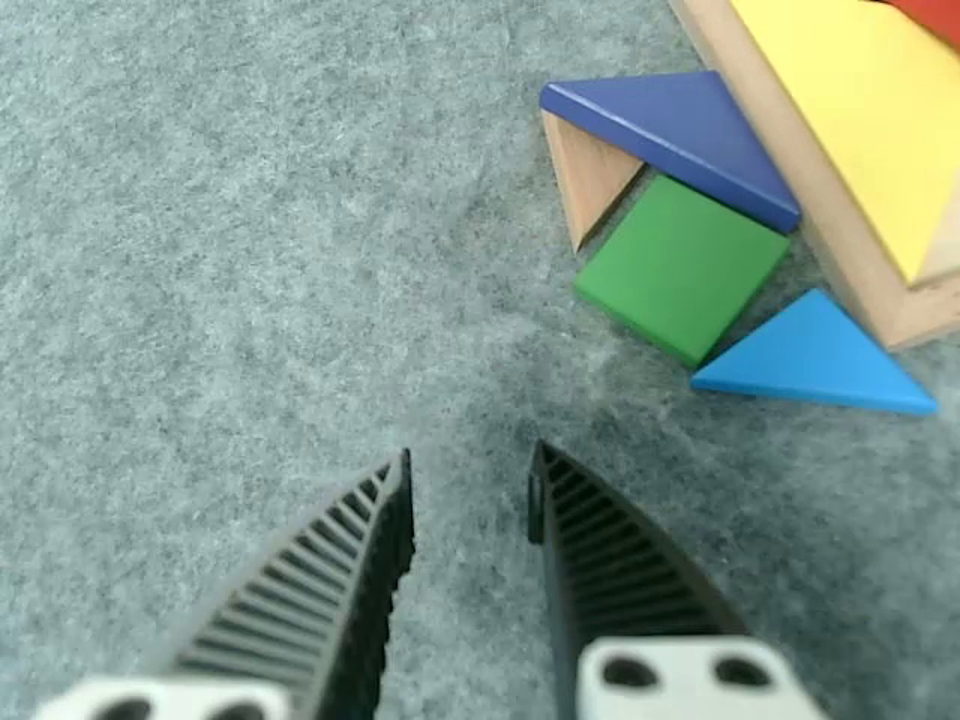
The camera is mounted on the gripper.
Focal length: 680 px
Q1. If the light blue triangle at (807, 353) were knocked directly away from the plain wooden triangle at (594, 171), would it slide toward the left or right edge of the picture?
A1. right

Q2. To make the plain wooden triangle at (594, 171)'s bounding box enclose the light blue triangle at (807, 353) as well, do you extend it on the left or right side?
A2. right

Q3. If the green square gets towed away from the middle of the image, which side goes last, right or left?
A3. left

